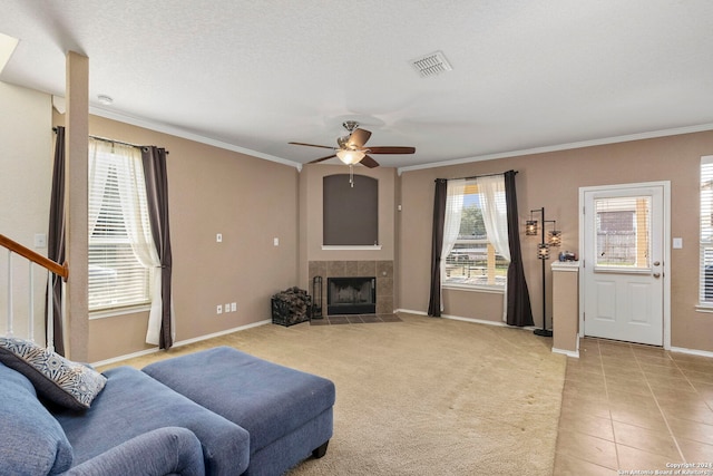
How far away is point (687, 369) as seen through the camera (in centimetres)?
354

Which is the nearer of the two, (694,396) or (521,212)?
(694,396)

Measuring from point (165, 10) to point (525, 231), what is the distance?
492 cm

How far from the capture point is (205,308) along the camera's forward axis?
179 inches

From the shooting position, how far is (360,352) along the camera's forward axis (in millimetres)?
4051

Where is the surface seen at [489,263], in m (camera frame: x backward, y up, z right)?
(-5.49, -0.41, 2.12)

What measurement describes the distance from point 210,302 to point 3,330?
6.39 ft

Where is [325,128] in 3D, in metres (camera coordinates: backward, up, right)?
(-4.13, 1.31, -0.37)

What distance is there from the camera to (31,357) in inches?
64.2

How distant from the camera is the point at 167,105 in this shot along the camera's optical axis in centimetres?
342

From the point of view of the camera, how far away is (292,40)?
2328mm

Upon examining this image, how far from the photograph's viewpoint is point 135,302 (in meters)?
3.90

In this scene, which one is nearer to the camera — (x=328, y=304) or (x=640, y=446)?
(x=640, y=446)

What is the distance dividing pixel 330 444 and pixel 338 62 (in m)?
2.70

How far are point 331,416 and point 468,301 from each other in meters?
3.99

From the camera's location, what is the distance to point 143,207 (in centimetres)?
388

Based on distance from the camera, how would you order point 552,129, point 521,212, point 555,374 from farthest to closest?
point 521,212 > point 552,129 > point 555,374

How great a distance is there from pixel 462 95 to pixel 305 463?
315cm

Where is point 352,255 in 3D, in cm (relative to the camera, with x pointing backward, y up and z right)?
(-597, -31, -7)

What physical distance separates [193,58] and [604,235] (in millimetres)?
5078

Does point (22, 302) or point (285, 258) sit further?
point (285, 258)

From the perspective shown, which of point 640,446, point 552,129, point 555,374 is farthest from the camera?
point 552,129

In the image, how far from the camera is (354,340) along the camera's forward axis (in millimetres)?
4527
